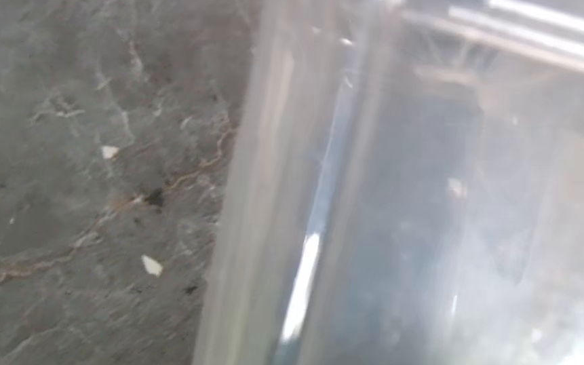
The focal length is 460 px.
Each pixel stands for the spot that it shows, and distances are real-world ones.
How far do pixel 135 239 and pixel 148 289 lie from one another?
10 mm

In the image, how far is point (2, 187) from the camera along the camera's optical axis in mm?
103

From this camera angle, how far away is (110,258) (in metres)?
0.104

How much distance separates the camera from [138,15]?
104 mm

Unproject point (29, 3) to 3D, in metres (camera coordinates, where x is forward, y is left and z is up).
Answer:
(0.103, 0.053, 0.034)

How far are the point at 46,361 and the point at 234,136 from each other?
59mm

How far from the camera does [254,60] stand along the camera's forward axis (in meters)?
0.105

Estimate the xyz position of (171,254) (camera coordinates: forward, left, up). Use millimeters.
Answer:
(104, 25, -15)

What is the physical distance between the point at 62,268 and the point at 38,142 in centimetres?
2.5

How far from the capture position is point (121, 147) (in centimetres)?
10.4

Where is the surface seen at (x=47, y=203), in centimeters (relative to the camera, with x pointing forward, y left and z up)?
(10.3, 5.0, -0.4)

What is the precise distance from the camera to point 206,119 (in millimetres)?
105

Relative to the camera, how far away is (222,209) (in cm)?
10.5

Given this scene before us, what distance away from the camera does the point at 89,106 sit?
0.340ft

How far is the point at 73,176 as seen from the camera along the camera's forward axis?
0.103 meters
